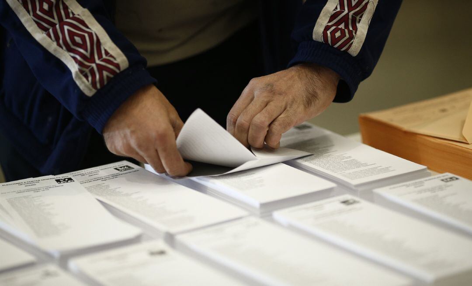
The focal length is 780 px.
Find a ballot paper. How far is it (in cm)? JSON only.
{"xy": [154, 199], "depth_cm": 80.0}
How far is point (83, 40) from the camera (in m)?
0.84
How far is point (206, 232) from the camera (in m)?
0.72
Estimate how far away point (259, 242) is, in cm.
69.6
